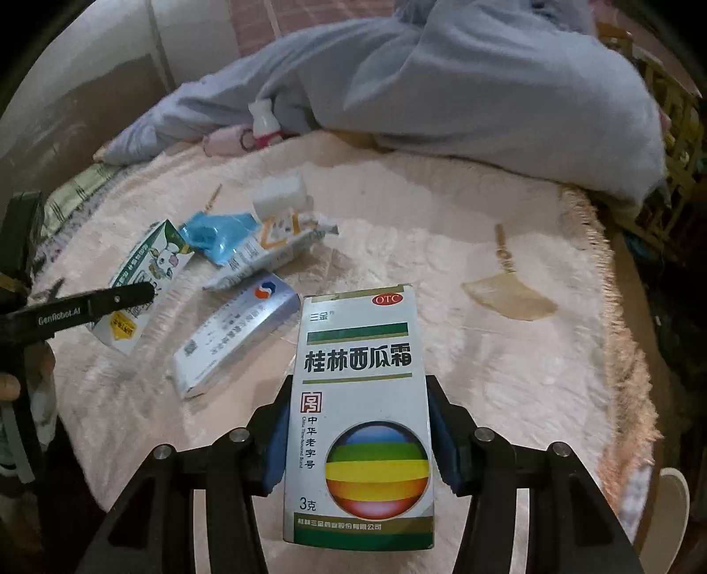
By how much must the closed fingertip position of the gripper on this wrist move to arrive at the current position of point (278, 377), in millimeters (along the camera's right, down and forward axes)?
(-54, 7, 48)

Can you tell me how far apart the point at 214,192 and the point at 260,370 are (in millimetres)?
311

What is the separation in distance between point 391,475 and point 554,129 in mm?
269

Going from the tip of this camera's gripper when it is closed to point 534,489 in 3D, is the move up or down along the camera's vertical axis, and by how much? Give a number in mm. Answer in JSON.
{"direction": "down", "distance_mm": 20}

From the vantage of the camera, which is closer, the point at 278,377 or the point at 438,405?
the point at 438,405

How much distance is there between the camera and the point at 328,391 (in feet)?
0.32

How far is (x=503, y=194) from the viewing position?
8.62 inches

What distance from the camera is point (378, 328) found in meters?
0.11

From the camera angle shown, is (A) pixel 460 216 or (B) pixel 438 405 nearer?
(B) pixel 438 405

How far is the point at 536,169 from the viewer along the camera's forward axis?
195mm

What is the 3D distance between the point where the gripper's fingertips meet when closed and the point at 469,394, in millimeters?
68

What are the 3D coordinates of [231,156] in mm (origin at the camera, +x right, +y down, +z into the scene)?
(-235, -296, 414)

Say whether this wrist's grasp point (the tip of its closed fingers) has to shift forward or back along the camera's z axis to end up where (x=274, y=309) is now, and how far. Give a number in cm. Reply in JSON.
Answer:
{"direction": "forward", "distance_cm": 6.8}

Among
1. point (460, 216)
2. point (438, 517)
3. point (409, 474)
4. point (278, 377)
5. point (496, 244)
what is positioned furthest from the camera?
point (460, 216)

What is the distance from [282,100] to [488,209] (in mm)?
357

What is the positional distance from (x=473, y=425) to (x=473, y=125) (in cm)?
24.3

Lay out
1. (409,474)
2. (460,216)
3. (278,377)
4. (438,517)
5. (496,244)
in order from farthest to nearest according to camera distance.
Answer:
(460,216) > (496,244) > (278,377) > (438,517) > (409,474)

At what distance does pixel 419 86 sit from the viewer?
181mm

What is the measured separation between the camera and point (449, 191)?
244mm

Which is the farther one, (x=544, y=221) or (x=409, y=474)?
(x=544, y=221)

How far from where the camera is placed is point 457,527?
0.323 ft

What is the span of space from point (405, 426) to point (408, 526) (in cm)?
3.5

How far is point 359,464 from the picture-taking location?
0.08m

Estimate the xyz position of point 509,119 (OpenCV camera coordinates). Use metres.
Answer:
(0.131, -0.166, 0.161)

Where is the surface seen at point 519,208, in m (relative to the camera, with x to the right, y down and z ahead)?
(0.154, -0.099, 0.210)

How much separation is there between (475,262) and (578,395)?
12.8cm

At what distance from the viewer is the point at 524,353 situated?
15.0 cm
